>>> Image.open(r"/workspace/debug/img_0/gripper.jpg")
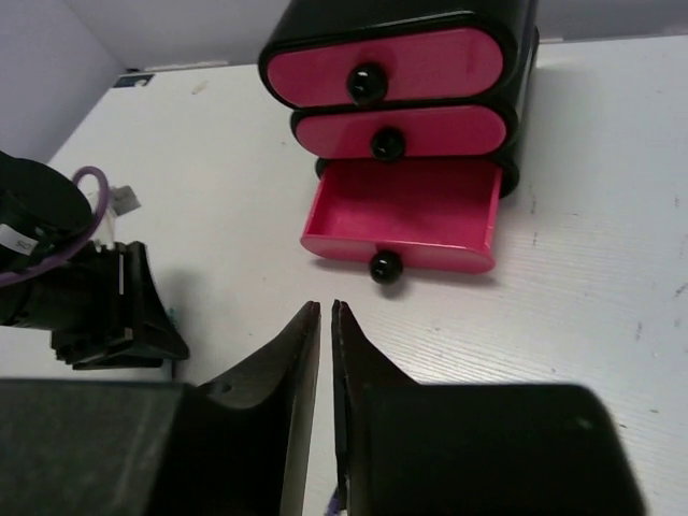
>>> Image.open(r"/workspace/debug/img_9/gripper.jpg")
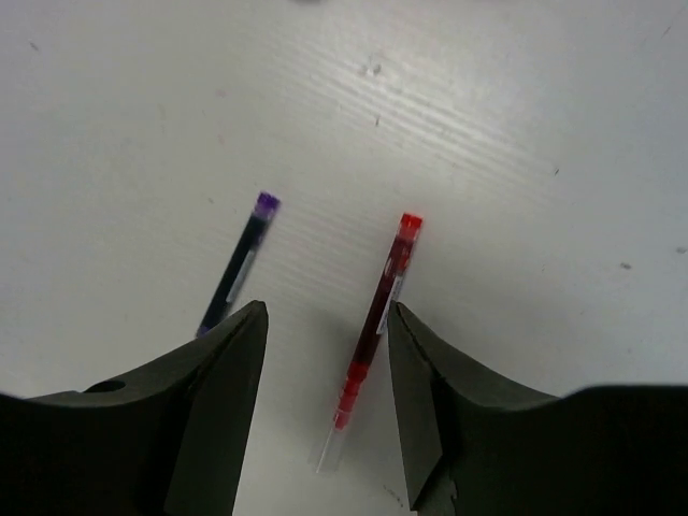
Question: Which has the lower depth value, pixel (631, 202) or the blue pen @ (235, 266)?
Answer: pixel (631, 202)

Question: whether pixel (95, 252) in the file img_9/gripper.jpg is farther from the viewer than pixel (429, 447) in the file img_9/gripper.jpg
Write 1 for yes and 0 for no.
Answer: 1

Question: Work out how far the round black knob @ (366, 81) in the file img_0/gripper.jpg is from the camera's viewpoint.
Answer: 29.3 centimeters

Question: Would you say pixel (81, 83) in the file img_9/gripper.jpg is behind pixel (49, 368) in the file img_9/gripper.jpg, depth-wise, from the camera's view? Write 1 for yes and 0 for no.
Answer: 0

